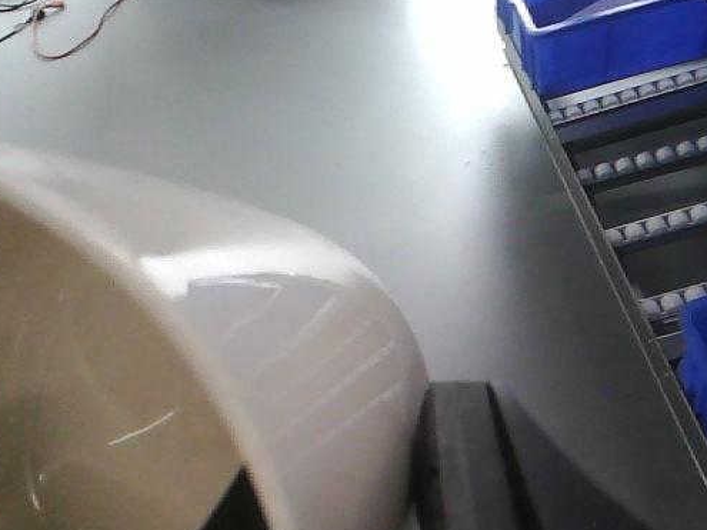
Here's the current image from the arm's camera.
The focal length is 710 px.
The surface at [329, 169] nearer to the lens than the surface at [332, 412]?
no
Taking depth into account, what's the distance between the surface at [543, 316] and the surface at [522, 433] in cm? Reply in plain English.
Going straight from the surface at [543, 316] to the surface at [522, 433] covers 116.4 cm.
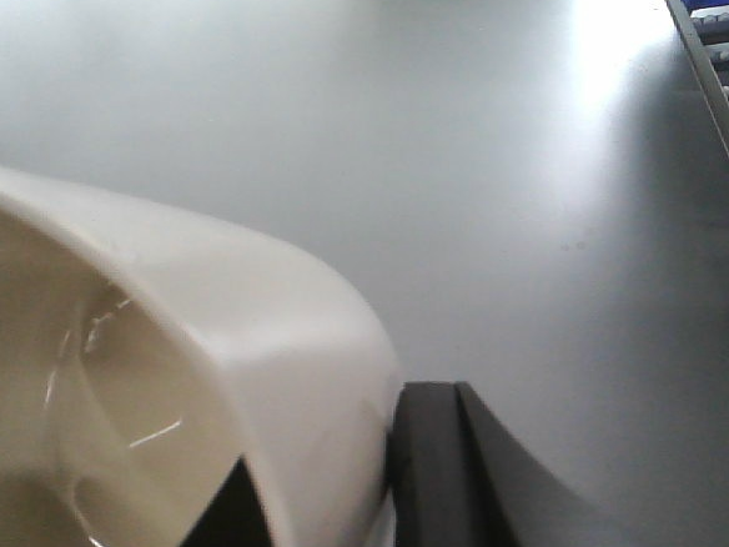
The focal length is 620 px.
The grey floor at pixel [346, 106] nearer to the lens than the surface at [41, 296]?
no
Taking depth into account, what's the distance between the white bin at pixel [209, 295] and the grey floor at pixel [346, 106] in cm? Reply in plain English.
Going straight from the white bin at pixel [209, 295] to the grey floor at pixel [346, 106] covers 180.6 cm.
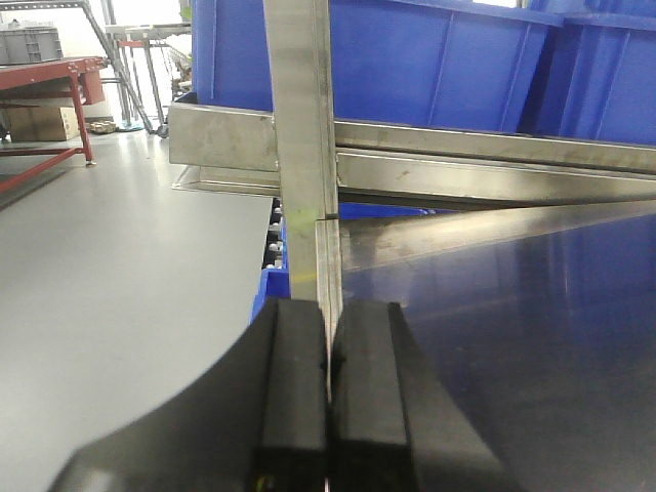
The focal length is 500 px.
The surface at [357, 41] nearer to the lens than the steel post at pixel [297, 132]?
no
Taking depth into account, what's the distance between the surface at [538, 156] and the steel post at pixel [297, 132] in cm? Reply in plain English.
Going straight from the surface at [538, 156] to the steel post at pixel [297, 132] covers 30.1 cm.
